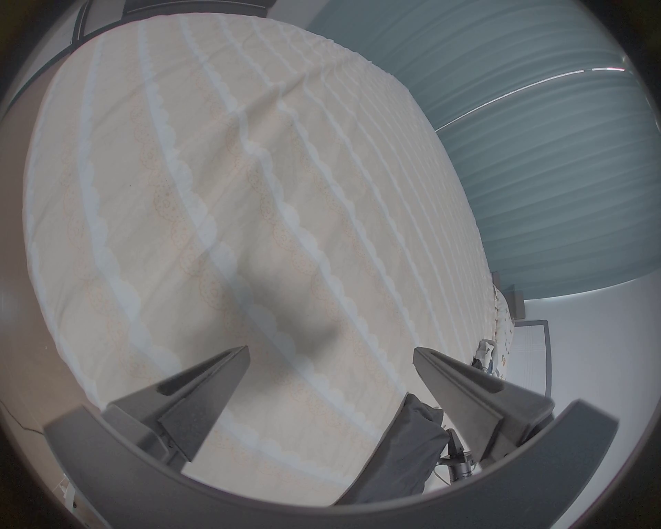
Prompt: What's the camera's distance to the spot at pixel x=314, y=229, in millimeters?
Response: roughly 177 millimeters

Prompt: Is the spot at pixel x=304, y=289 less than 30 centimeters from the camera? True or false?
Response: true

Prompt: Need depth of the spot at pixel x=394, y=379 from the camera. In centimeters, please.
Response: roughly 21.7 centimeters

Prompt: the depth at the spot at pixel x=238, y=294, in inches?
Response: roughly 4.8 inches

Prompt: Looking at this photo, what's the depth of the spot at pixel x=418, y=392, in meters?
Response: roughly 0.250 meters

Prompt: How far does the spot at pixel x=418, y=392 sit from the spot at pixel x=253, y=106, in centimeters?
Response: roughly 47.3 centimeters

